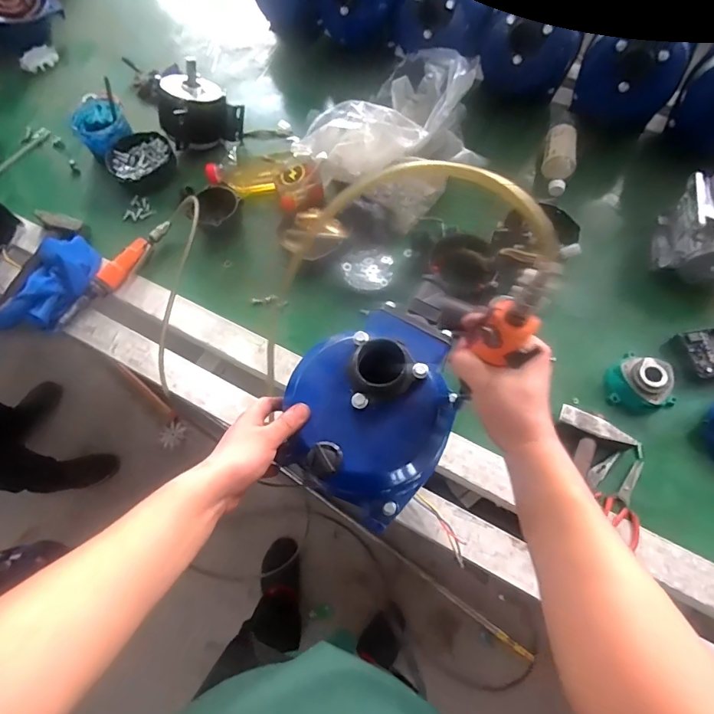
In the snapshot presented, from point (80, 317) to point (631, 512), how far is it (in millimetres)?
1030

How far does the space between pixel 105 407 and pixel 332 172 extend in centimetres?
123.4

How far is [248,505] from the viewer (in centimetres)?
134.7

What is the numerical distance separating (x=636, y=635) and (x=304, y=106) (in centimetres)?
137.3

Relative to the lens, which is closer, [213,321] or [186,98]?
[213,321]

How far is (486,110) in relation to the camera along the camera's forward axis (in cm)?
101.1

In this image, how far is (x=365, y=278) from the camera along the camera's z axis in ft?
2.796

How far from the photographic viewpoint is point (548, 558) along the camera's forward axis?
1.180ft

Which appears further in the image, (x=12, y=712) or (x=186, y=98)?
(x=186, y=98)

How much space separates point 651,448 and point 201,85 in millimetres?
1120

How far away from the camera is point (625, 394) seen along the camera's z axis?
2.391ft

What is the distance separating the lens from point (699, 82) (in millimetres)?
877

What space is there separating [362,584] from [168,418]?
862mm

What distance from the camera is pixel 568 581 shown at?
0.342 m

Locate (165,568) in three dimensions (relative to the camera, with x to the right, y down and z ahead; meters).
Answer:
(-0.163, 0.179, 0.370)

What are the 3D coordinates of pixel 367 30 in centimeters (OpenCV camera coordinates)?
(2.6, -81.4, 108.8)

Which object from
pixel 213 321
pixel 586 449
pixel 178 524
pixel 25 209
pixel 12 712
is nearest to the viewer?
pixel 12 712

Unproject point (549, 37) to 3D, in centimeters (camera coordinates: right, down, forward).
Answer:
(39.7, -66.0, 90.0)

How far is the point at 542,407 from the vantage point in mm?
406

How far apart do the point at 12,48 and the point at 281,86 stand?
0.739 meters

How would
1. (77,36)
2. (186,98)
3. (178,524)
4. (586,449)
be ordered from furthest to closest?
(77,36)
(186,98)
(586,449)
(178,524)

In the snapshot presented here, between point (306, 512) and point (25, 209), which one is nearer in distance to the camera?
point (25, 209)

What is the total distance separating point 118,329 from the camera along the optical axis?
0.847m
